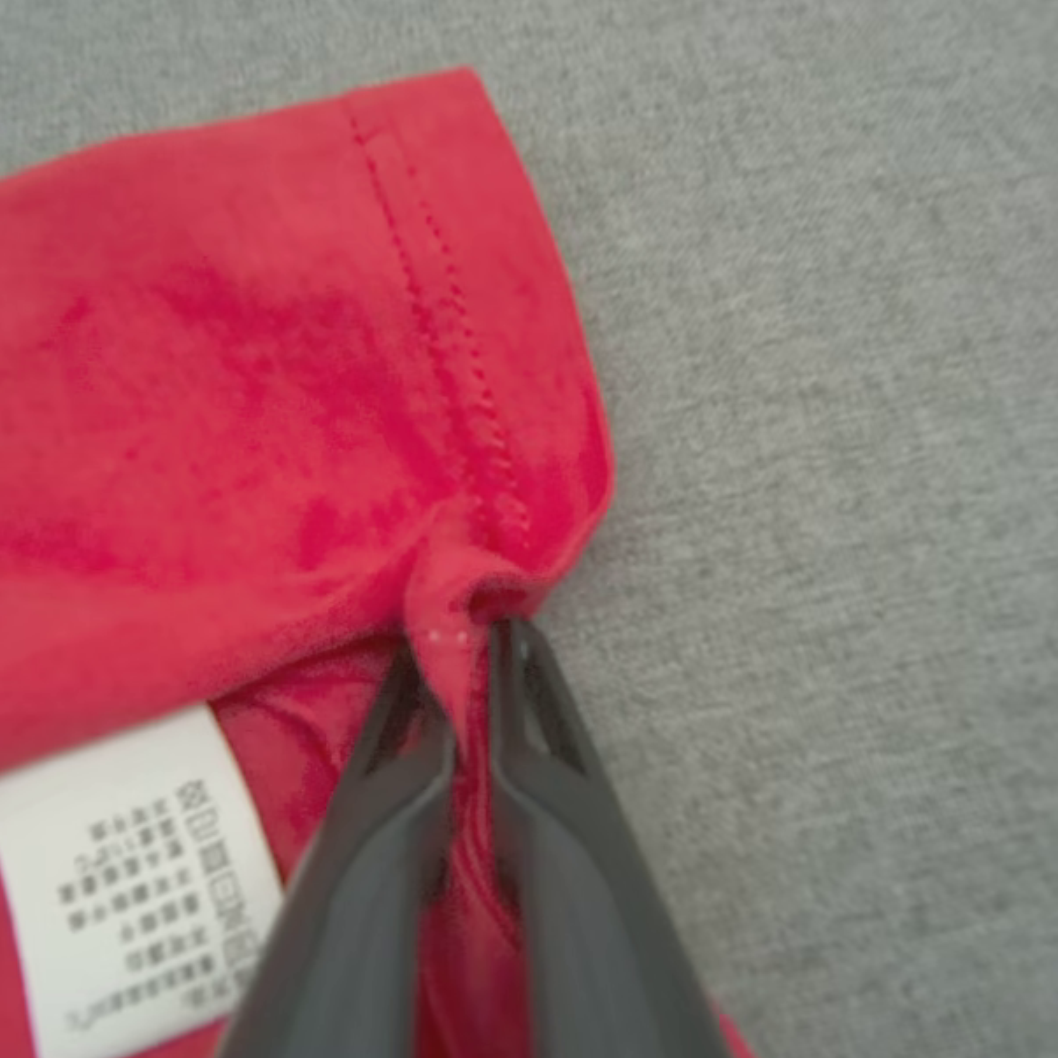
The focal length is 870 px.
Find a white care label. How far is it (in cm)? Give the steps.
Position in the image: (127, 895)
Opposite edges: (78, 749), (182, 1035)
Size in pixels = sqrt((182 - 78)^2 + (1035 - 749)^2) = 304 px
Real size ≈ 3.1 cm
Distance = focal length * real size / size in pixels = 870 * 3.1 / 304 = 8.9 cm
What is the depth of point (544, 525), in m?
0.097
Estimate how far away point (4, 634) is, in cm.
9.7
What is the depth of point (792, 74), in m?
0.124
